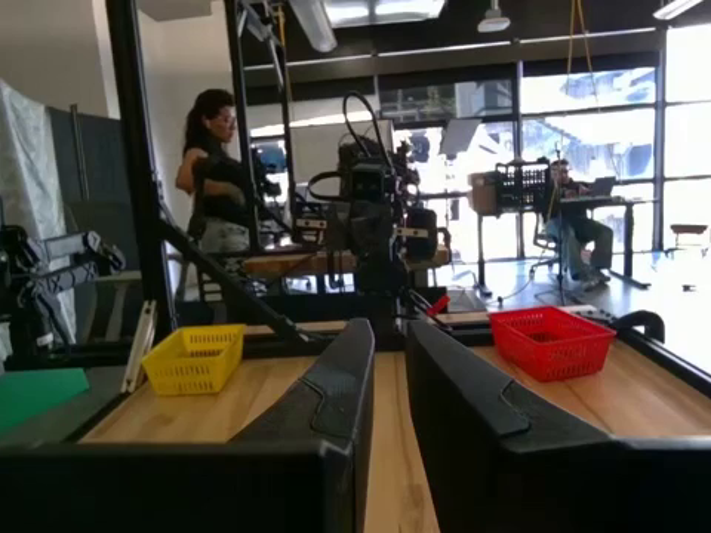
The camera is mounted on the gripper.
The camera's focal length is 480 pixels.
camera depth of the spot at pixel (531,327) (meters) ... 0.75
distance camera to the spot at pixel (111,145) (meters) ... 3.42
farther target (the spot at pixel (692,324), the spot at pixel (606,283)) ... spot at pixel (606,283)
